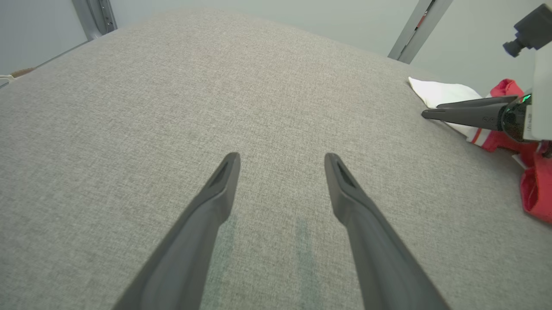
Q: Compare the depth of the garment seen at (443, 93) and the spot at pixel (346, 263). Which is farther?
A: The garment seen at (443, 93)
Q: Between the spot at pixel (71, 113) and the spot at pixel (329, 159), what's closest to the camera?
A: The spot at pixel (329, 159)
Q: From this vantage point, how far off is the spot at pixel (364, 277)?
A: About 0.062 meters
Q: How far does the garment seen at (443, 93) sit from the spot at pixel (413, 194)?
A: About 0.209 meters
